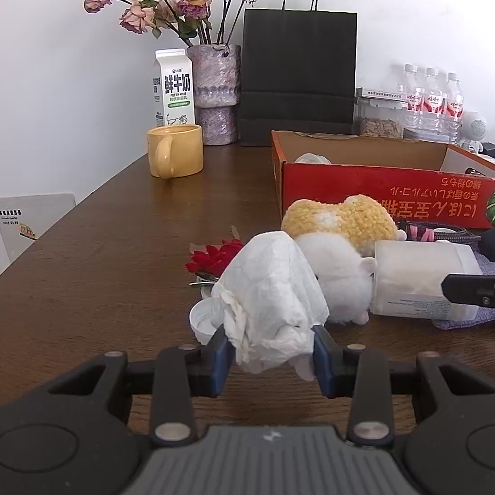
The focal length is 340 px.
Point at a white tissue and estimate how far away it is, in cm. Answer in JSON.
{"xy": [269, 301], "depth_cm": 12.6}
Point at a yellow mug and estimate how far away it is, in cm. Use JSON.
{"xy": [175, 147], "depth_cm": 51.1}
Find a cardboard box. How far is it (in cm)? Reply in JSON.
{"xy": [420, 180], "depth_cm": 34.0}
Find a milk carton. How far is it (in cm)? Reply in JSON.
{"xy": [173, 67], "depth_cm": 61.7}
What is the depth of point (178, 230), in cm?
36.8
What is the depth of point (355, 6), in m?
0.671
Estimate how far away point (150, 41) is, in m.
0.723
